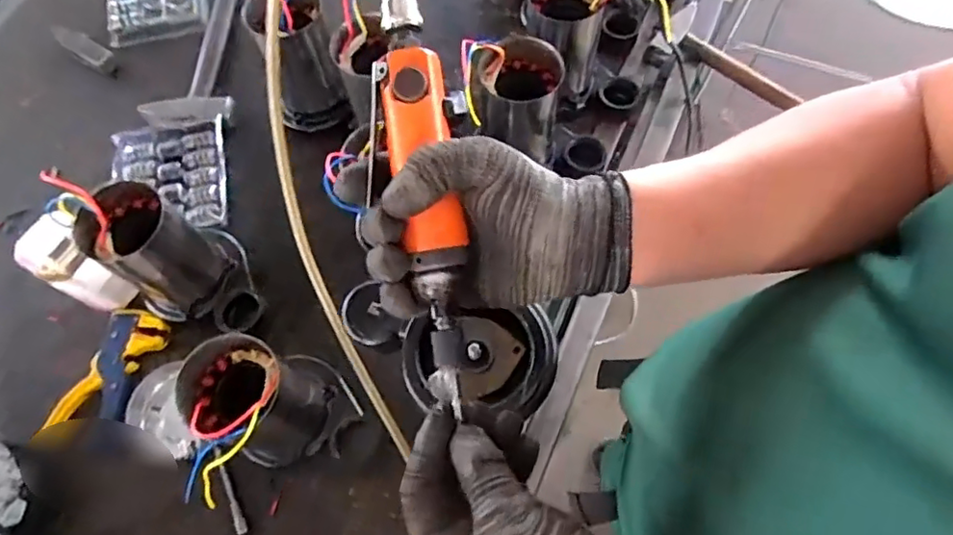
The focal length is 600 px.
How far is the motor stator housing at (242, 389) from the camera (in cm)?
60.0
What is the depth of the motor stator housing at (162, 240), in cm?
65.7
